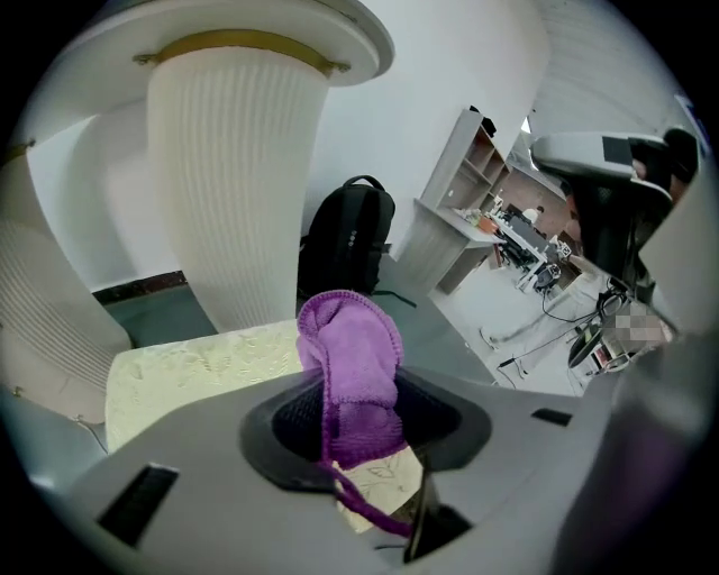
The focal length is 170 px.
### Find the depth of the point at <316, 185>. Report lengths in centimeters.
Around 60 cm.

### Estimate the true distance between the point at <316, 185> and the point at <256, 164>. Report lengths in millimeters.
Around 510 mm.

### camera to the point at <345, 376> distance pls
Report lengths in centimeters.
Around 9 cm.

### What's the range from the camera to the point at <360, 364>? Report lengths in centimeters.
Around 10 cm.

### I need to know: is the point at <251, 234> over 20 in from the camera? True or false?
False.

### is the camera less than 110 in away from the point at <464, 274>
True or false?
True.

